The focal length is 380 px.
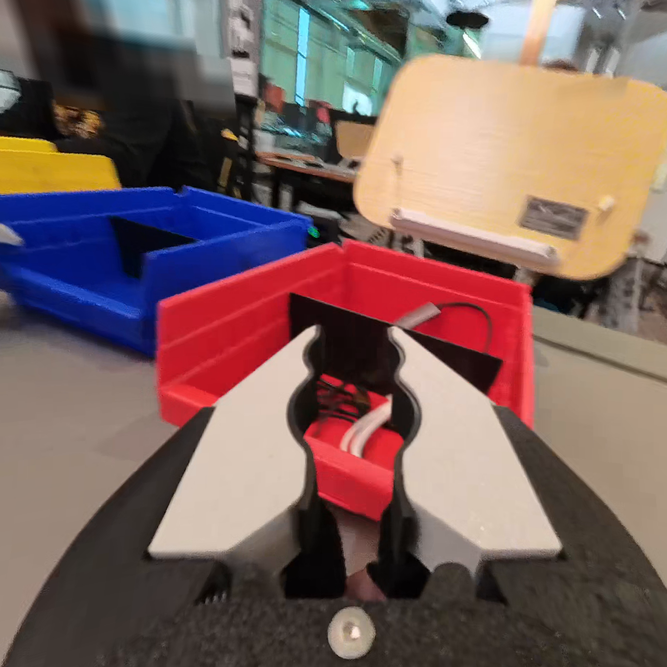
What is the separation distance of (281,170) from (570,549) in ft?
10.530

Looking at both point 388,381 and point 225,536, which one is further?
point 388,381

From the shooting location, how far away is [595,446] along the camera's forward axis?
33.1 cm

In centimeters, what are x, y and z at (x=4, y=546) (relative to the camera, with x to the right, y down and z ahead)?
(-16.5, 10.9, 19.5)

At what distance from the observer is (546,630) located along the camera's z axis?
0.045m

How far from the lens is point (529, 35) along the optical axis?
13.543ft

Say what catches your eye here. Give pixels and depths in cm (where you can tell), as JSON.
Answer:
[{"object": "white cable", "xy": [366, 431]}, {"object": "stand", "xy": [509, 160], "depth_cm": 48.6}, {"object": "red bin", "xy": [248, 322], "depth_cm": 31.0}, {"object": "table", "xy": [26, 455], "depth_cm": 24.9}, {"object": "black divider", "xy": [455, 357]}, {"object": "blue bin", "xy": [100, 288]}]

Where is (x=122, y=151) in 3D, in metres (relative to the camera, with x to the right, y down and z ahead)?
(-0.542, -0.465, 1.085)

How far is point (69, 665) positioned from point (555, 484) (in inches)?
3.20

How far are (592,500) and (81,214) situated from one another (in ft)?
1.819

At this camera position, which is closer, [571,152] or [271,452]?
[271,452]

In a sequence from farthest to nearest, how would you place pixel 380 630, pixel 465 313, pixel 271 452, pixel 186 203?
pixel 186 203 > pixel 465 313 > pixel 271 452 > pixel 380 630

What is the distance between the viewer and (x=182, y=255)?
0.341m

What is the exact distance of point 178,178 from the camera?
135.5 cm

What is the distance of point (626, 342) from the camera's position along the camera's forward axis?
58.3cm

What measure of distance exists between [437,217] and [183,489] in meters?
0.496

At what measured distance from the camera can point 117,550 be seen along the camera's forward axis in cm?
6.2

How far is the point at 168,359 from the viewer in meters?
0.243
